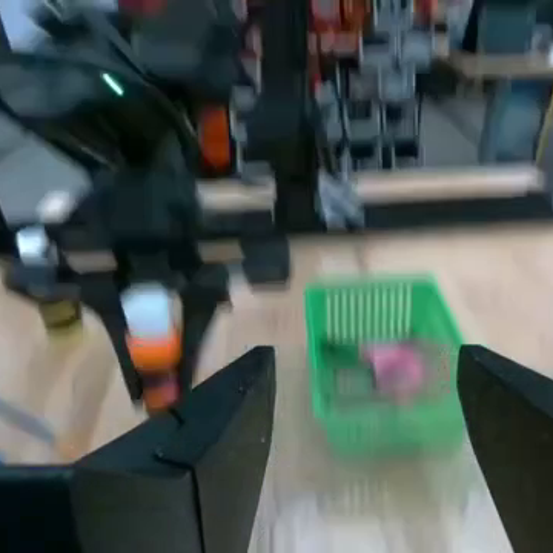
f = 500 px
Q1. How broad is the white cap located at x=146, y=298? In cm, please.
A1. 2.7 cm

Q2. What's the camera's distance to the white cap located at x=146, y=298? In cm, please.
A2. 30.5 cm

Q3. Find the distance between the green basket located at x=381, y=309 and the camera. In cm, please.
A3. 43.5 cm

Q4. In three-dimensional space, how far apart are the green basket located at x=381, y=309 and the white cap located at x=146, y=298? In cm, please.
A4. 20.7 cm

